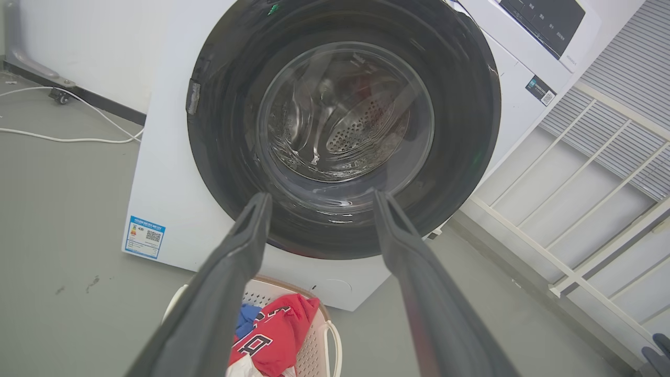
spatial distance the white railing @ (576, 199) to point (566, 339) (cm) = 78
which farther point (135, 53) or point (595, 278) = point (595, 278)
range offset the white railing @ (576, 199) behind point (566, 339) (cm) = 19
